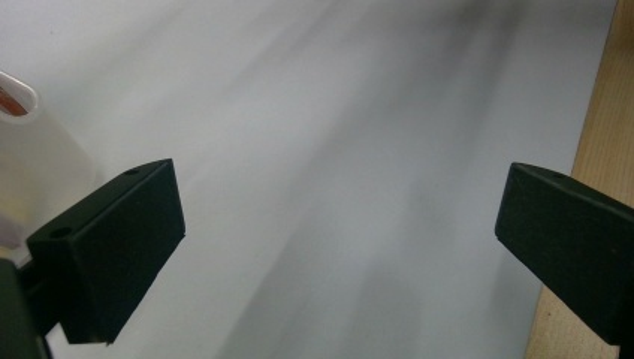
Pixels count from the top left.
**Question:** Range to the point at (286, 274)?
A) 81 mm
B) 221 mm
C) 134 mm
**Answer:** C

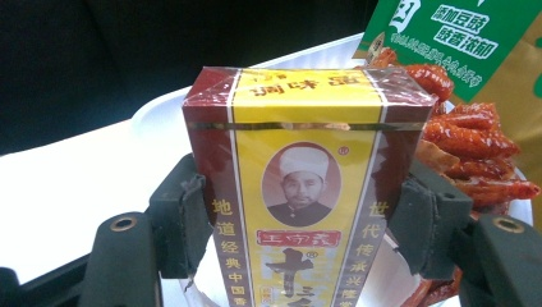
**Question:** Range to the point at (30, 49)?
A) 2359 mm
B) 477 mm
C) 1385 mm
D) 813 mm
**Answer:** D

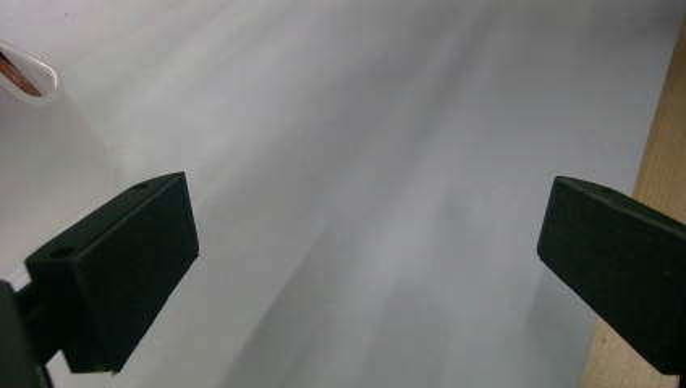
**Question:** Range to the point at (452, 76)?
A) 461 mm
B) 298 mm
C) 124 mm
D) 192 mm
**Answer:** D

